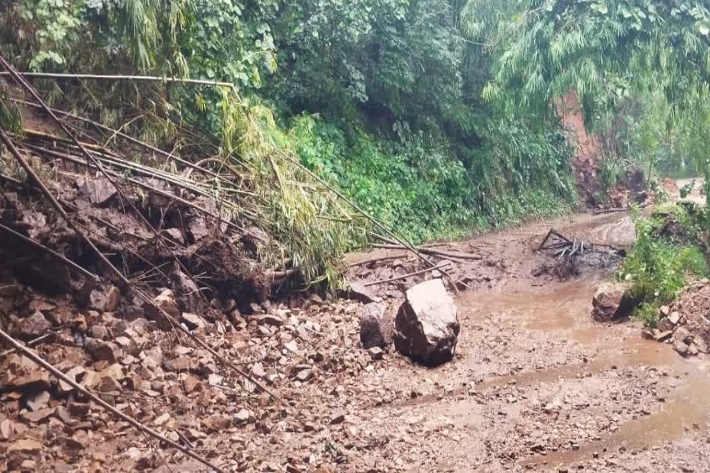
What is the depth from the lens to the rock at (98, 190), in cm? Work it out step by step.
Edges: (80, 192), (117, 192)
True size across the view ≈ 32.5 cm
Size in the image = 117 - 80 = 37 px
Focal length ≈ 660 px
Depth = focal length · true size / size in the image = 660 · 32.5 / 37 = 579.7 cm
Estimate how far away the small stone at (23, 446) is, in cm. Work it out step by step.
Edges: (8, 447), (42, 446)
True size across the view ≈ 20.5 cm
Size in the image = √((42 - 8)² + (447 - 446)²) = 34 px
Depth = focal length · true size / size in the image = 660 · 20.5 / 34 = 397.9 cm
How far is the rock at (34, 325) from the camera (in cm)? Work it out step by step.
Edges: (14, 335), (47, 319)
True size across the view ≈ 27.1 cm
Size in the image = √((47 - 14)² + (335 - 319)²) = 37 px
Depth = focal length · true size / size in the image = 660 · 27.1 / 37 = 483.4 cm
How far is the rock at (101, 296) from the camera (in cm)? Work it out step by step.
Edges: (76, 295), (120, 295)
True size across the view ≈ 36.1 cm
Size in the image = 120 - 76 = 44 px
Depth = focal length · true size / size in the image = 660 · 36.1 / 44 = 541.5 cm
